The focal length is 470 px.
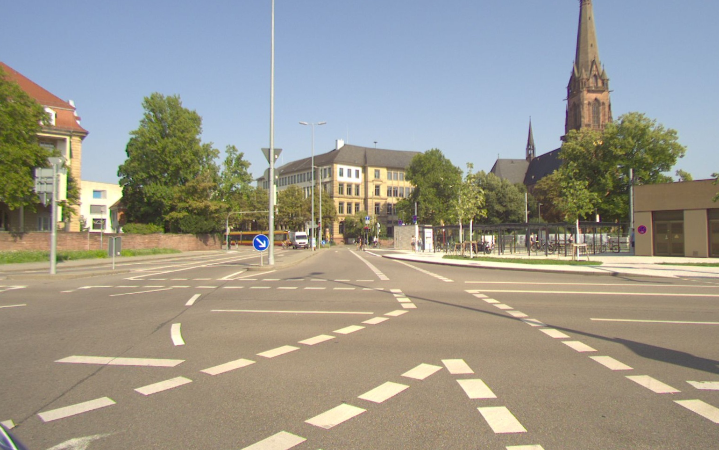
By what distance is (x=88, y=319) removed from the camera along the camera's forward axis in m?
8.16

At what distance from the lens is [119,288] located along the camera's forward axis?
12.3 m

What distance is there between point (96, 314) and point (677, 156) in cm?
7653

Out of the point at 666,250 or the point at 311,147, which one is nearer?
the point at 666,250

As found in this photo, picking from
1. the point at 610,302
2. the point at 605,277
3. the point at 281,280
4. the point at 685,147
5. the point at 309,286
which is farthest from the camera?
the point at 685,147

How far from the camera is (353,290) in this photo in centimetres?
1137

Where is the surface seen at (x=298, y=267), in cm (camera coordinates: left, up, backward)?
(250, -174, -1960)

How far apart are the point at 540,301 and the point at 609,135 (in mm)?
71920

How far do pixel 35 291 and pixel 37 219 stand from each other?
5858 centimetres

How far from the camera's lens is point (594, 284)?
12.3 m

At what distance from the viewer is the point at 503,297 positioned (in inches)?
382

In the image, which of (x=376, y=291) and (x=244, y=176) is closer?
(x=376, y=291)

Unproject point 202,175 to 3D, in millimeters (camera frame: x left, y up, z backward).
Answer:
(23058, 7209, -70270)

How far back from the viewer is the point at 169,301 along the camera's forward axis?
10087 mm

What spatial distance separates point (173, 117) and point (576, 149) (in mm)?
64632

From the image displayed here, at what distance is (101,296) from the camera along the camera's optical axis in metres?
10.8

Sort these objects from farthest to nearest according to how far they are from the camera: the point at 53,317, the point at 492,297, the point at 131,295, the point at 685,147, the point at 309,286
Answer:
the point at 685,147 > the point at 309,286 > the point at 131,295 > the point at 492,297 > the point at 53,317

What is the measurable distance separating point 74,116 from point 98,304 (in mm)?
65225

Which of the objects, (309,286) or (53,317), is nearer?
(53,317)

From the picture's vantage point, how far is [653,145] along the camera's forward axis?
65.8 metres

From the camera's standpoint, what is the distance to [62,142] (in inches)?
2455

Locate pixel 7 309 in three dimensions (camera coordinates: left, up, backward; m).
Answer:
(6.58, -1.53, -9.13)

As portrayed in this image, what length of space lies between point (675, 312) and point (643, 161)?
70.6 metres
